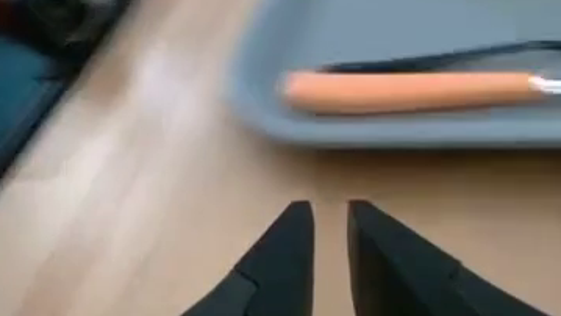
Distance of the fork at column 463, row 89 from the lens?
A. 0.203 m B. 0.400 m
A
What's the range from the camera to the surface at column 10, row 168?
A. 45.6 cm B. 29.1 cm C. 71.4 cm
B
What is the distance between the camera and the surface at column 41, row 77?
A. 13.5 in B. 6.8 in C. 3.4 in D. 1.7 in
A
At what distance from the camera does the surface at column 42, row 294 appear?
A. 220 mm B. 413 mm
A
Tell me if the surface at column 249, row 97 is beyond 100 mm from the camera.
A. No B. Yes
B
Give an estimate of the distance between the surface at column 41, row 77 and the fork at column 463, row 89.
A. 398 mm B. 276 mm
B
